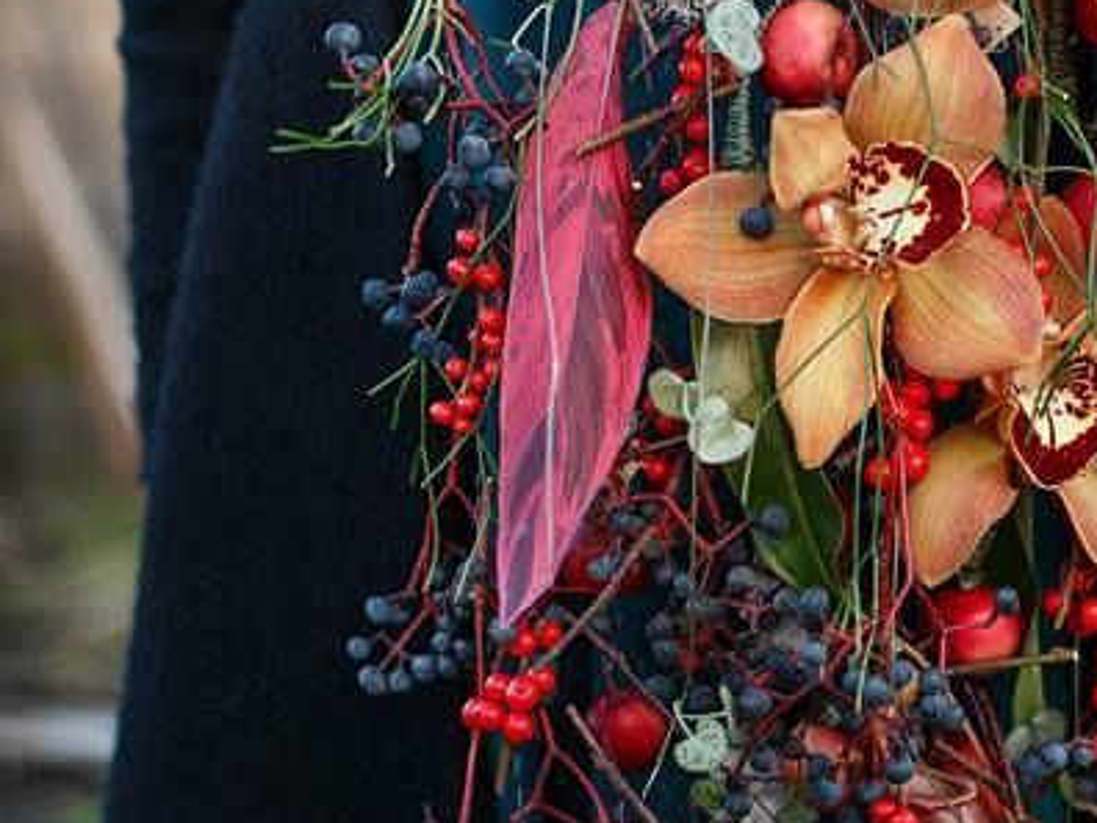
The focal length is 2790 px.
Where along the depth axis is the cascading bouquet, counting from the camera (mm)? Number only.
799

Which is nearer to the camera, would you say: point (281,281) or the red leaf at (569,322)?
red leaf at (569,322)

How far does the orange cymbidium orchid at (862,239) lie from the point of view of this shot (mm)? Number only.
767

Between point (281,281) and the cascading bouquet at (843,660), what's the distance (mm)? Number only.
283

Point (984,768) — depth (mm)? Number only.
842

What is the true 3D distance from the orange cymbidium orchid at (862,239) to the red leaf at (569,322) (mm)? Number only.
85

